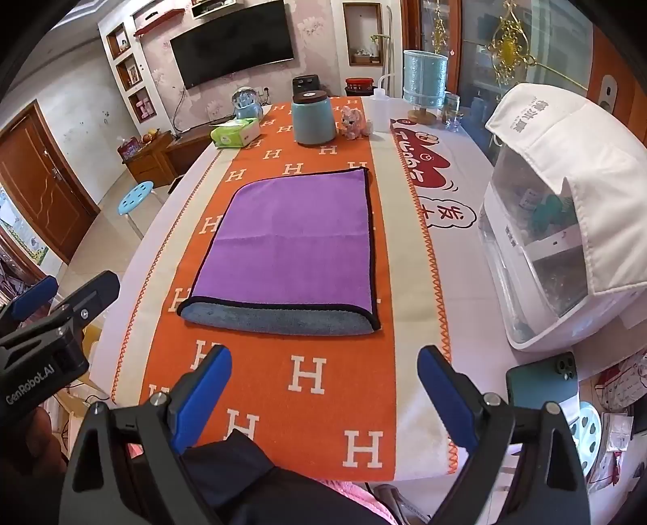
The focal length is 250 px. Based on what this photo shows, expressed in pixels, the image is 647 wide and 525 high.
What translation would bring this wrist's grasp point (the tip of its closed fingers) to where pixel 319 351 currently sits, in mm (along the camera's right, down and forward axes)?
(-7, 59, 180)

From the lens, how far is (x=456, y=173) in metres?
0.493

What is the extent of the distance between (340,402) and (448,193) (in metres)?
0.445

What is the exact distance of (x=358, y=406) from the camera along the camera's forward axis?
26.5 centimetres

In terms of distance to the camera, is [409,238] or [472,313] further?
[409,238]

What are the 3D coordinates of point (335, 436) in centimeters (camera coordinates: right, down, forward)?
(1.3, 18.6, 24.7)

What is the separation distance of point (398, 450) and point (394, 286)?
0.738 ft

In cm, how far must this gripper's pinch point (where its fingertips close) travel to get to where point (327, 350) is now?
18.9

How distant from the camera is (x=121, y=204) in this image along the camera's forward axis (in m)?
1.225

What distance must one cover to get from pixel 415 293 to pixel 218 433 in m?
0.335

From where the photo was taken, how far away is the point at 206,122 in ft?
6.771

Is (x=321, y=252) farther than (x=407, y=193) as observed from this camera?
No

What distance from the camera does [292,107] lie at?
0.530 meters

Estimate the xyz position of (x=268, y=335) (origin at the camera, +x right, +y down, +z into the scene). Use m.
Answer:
(-0.077, 0.080, 0.328)

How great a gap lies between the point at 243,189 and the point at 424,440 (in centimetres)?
57.4

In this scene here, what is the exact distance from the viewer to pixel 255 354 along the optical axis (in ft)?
1.033

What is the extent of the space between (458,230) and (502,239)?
0.443ft

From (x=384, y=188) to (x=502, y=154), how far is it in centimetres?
25.8

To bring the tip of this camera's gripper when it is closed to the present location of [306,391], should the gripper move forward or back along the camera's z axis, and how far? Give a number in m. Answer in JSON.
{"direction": "forward", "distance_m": 0.152}

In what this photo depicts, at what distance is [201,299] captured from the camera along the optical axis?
0.343 meters

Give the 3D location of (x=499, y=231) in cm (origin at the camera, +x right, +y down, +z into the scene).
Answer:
(23.9, -6.3, 27.2)

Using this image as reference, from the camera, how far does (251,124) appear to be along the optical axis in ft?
2.089

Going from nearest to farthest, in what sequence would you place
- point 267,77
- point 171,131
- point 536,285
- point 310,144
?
point 536,285 → point 310,144 → point 267,77 → point 171,131

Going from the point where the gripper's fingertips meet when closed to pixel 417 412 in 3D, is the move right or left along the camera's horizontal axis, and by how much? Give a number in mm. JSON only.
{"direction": "right", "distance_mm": 110}

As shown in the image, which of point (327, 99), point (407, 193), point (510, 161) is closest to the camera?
point (510, 161)

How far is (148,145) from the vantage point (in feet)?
5.927

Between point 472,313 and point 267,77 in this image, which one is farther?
point 267,77
